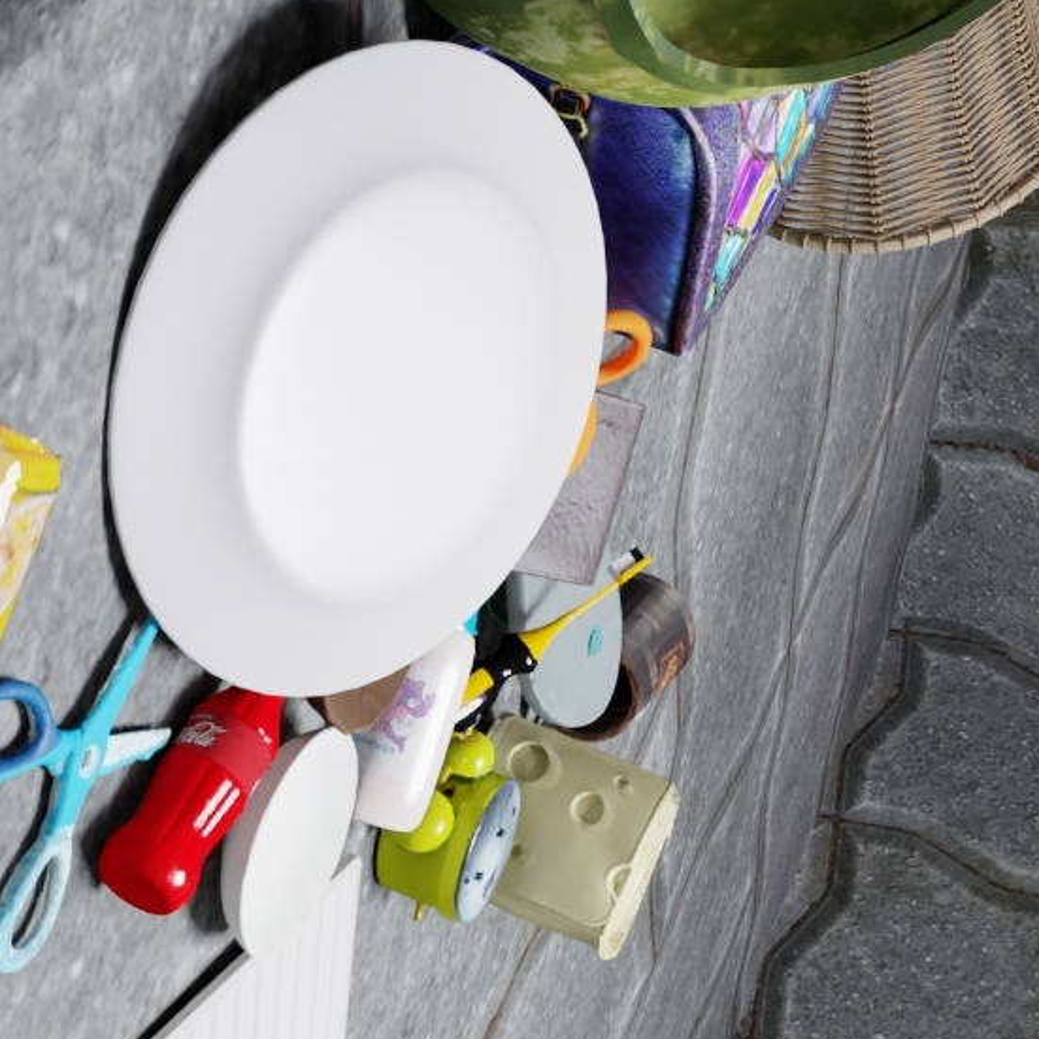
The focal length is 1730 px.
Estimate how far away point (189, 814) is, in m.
0.635
